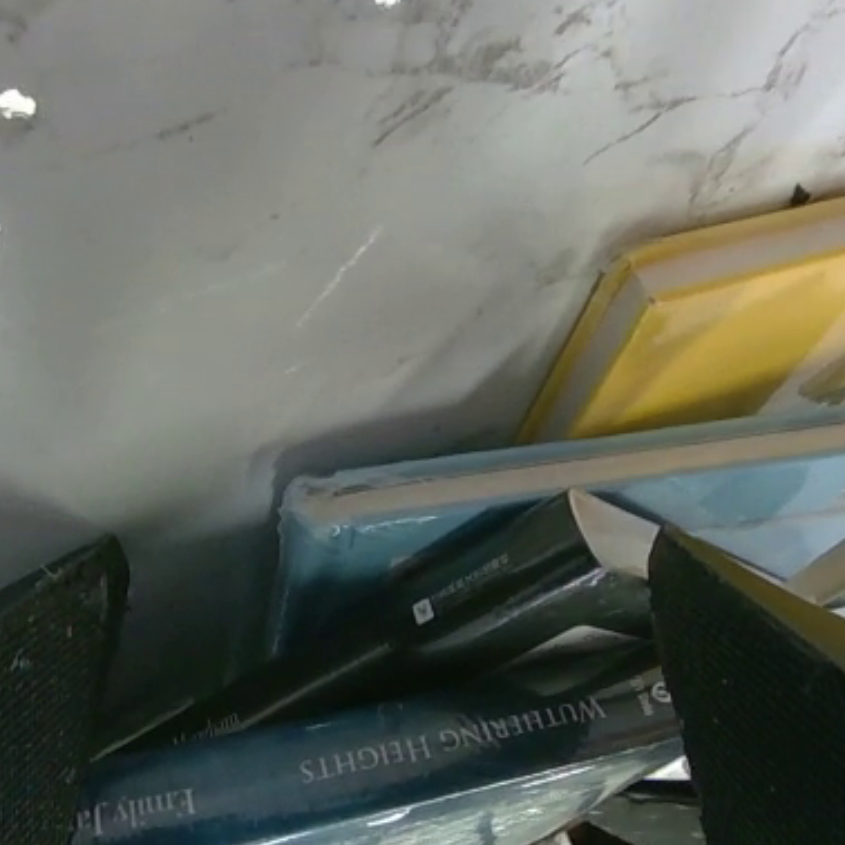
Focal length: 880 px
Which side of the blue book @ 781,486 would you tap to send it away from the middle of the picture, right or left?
Left.

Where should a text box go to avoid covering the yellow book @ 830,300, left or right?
Left.

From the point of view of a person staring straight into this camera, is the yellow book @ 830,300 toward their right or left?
Left.

